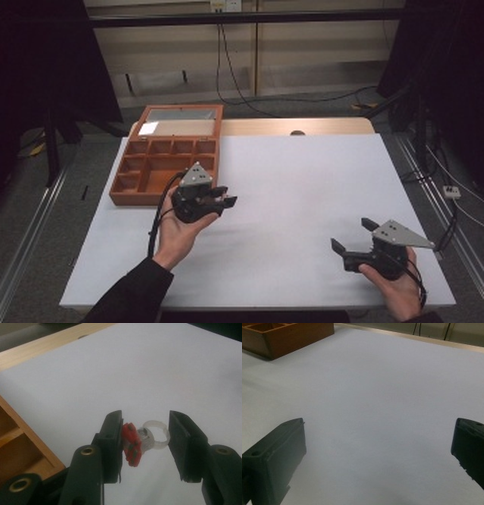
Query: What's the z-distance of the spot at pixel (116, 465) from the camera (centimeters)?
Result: 7.4 cm.
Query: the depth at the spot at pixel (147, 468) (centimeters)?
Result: 19.8 cm.
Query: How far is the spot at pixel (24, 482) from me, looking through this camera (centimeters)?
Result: It's about 5.9 cm away.
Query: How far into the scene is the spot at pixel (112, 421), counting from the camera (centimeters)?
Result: Maybe 8.8 cm.
